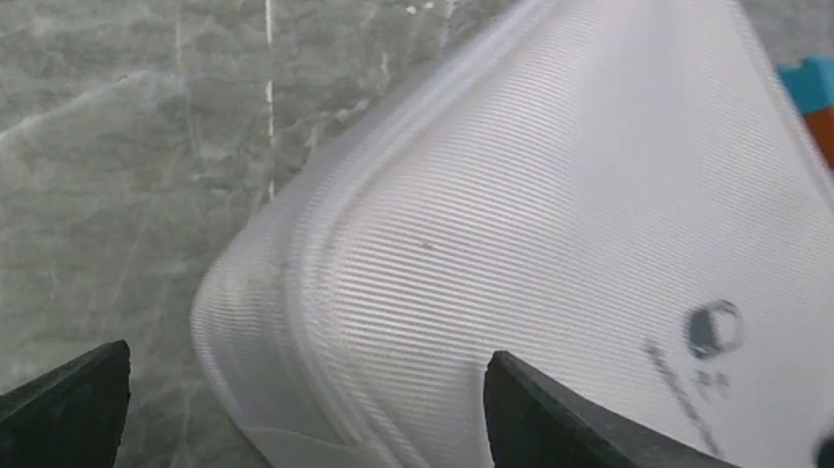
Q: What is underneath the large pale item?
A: A scuffed grey-green surface
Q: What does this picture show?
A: A close-up from a gripper camera shows a pale, ribbed fabric-like item with dark printed marks lying on a worn grey-green surface, with dark gripper fingers at the bottom edge.
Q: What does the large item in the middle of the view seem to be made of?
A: It seems to be made of ribbed, woven fabric.
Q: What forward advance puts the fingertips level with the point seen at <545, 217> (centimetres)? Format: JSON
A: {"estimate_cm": 4.9}
